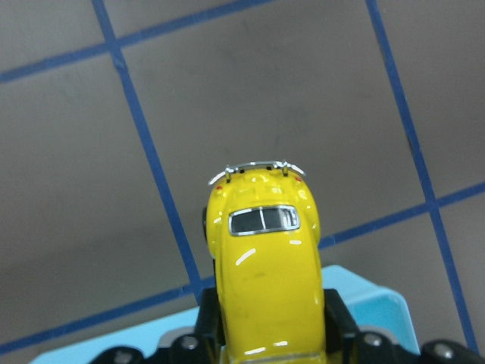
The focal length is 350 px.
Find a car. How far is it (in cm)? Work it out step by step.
Pixel: (261, 219)
Opposite edges: (215, 265), (319, 260)
Size in the image = √((319 - 215)² + (265 - 260)²) = 104 px
True size ≈ 4.1 cm
Depth = focal length · true size / size in the image = 350 · 4.1 / 104 = 13.8 cm
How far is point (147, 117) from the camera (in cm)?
32.5
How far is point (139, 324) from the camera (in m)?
0.334
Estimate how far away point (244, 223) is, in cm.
13.5
